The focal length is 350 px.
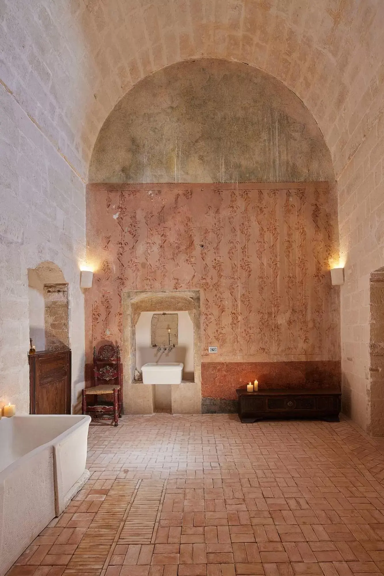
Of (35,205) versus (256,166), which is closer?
(35,205)

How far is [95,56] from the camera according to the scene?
514 cm

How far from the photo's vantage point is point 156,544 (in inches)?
104

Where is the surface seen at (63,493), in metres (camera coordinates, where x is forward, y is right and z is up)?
(3.12, -1.14, -1.81)

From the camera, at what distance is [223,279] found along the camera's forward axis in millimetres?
6176

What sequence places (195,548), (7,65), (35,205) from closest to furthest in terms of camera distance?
(195,548) → (7,65) → (35,205)

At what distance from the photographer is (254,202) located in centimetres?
622

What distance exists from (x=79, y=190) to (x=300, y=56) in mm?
4121

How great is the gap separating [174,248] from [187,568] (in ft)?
15.2

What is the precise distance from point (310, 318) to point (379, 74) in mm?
3617

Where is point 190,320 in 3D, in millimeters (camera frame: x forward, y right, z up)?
(6898, -36, -633)

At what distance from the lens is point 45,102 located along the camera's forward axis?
4445 millimetres

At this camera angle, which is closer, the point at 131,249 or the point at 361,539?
the point at 361,539

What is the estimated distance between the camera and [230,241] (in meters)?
6.20

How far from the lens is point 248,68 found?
20.6 ft

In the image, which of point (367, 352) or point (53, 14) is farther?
point (367, 352)

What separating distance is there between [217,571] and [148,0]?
6.60 metres

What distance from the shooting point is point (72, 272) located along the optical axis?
567 centimetres

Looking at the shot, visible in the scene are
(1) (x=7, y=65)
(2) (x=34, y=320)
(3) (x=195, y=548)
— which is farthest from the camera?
(2) (x=34, y=320)

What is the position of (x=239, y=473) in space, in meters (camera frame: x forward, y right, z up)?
(3.82, 0.51, -2.00)

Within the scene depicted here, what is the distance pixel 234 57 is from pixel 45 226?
4453 millimetres

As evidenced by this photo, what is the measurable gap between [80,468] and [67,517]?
2.08ft

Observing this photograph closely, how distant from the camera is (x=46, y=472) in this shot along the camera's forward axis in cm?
290
